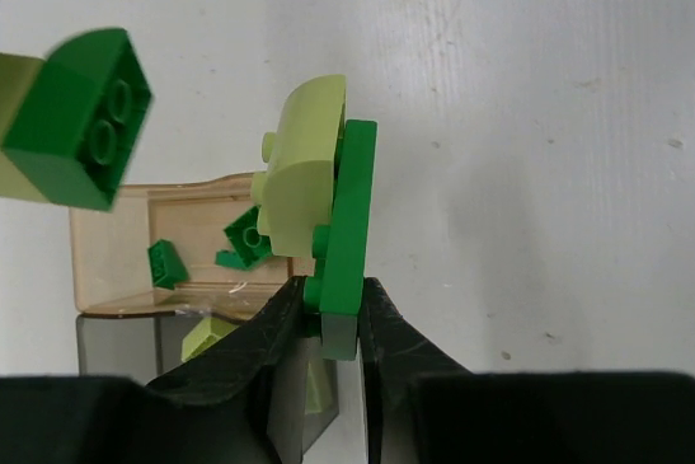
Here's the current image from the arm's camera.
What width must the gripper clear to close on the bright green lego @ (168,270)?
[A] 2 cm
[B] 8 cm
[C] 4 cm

A

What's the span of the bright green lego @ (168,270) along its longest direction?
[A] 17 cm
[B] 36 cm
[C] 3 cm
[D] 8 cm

C

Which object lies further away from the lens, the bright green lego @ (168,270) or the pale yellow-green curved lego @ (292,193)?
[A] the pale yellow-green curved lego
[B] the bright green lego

B

